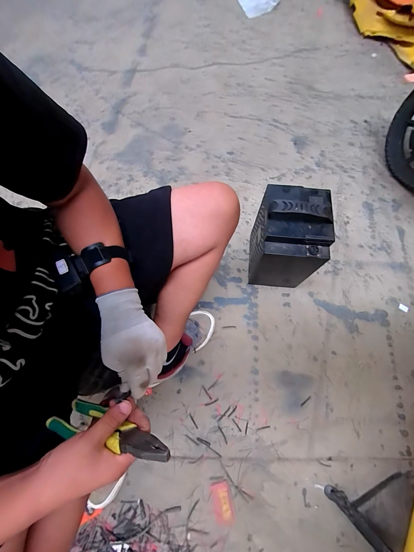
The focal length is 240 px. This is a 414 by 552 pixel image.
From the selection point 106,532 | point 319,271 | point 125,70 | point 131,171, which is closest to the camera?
point 106,532

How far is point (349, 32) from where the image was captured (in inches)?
45.04

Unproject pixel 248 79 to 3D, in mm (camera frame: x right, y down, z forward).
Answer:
(186, -884, 1073)

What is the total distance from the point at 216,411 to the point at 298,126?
3.699ft

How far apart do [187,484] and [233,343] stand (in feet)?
1.22

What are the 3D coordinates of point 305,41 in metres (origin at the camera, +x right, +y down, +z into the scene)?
(0.475, -1.132, 1.149)

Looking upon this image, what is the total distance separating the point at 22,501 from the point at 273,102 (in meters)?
1.35

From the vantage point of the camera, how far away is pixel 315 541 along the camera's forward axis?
1.868 feet

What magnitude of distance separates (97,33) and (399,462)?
2.03m

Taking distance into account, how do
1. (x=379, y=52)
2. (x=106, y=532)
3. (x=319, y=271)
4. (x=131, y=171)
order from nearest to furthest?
(x=106, y=532)
(x=319, y=271)
(x=131, y=171)
(x=379, y=52)

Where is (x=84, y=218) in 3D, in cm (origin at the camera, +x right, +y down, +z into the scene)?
(-19.7, -9.3, 38.5)

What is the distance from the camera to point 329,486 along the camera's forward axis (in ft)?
2.00

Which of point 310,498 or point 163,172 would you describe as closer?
point 310,498

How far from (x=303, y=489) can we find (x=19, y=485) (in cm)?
65.1

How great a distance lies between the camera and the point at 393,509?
575 mm

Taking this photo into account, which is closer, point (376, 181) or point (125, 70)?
point (376, 181)

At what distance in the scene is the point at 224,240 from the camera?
0.48 meters

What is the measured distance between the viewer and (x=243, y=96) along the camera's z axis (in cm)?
105.2

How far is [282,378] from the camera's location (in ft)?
2.26

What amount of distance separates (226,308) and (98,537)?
64.3cm

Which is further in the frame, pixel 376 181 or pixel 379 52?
pixel 379 52

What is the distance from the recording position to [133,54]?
1120mm

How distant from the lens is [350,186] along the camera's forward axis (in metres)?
0.91
